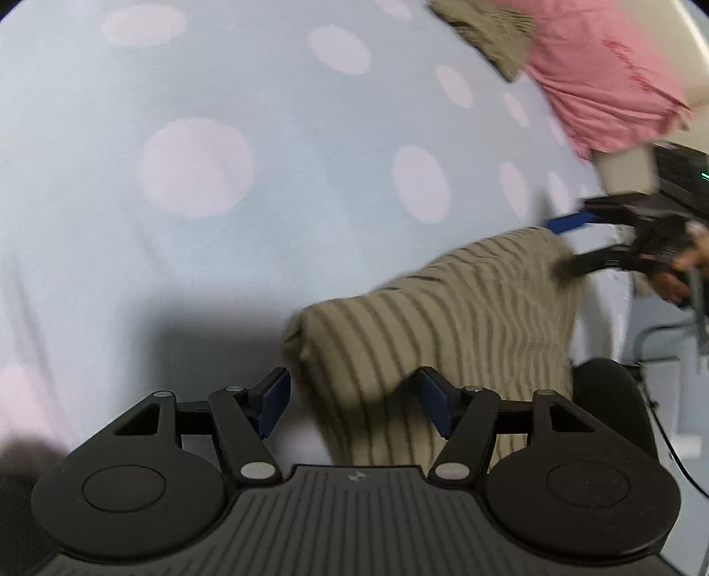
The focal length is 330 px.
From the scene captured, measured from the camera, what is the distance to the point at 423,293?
0.172 m

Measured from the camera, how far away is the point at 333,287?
0.625 feet

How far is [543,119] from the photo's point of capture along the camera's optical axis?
17.60 inches

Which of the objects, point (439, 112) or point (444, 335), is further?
point (439, 112)

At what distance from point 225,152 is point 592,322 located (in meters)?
0.507

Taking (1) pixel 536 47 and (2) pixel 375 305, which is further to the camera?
(1) pixel 536 47

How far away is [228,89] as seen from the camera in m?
0.172

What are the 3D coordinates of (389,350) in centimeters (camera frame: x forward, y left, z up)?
(15.3, -1.3, -2.7)

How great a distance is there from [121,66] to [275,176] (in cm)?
14.1

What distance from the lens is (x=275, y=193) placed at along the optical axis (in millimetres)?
180

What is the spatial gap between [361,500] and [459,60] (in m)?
0.457

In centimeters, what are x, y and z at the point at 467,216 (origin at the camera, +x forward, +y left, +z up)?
(26.7, -9.1, 6.5)

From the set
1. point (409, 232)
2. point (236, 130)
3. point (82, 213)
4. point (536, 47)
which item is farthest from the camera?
point (536, 47)

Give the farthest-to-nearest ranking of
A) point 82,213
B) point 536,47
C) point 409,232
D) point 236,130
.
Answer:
point 536,47 → point 409,232 → point 236,130 → point 82,213

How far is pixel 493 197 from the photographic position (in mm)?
296

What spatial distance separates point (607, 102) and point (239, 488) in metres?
0.764

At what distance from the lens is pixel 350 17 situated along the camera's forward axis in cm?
24.7

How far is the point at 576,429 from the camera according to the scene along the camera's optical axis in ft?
0.234

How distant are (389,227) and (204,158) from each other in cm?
12.6

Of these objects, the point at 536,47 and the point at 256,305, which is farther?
the point at 536,47

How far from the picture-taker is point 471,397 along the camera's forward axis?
0.099 meters

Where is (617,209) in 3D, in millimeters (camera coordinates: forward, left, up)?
(222, -229, 75)

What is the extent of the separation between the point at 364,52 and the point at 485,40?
0.294m
